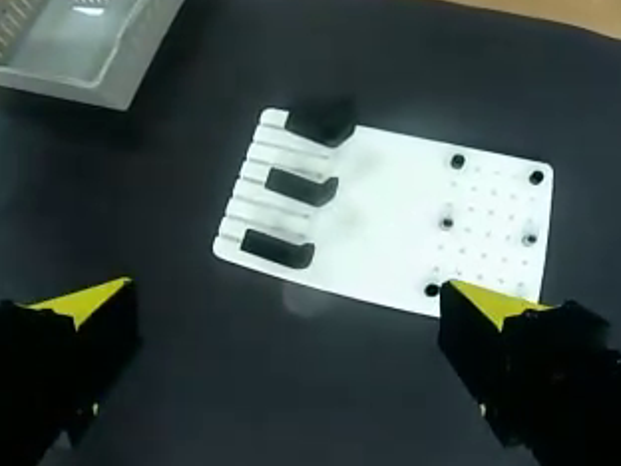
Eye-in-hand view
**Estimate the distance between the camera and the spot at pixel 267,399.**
About 35.4 cm.

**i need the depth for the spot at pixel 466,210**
That's 36.0 cm.

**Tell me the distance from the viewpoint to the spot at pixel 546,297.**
It's roughly 33.5 cm from the lens.

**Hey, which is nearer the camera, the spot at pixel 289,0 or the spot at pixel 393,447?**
That would be the spot at pixel 393,447.

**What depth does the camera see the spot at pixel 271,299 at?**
37.3 cm from the camera.

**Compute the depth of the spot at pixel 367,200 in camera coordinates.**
It's 37.6 cm away.

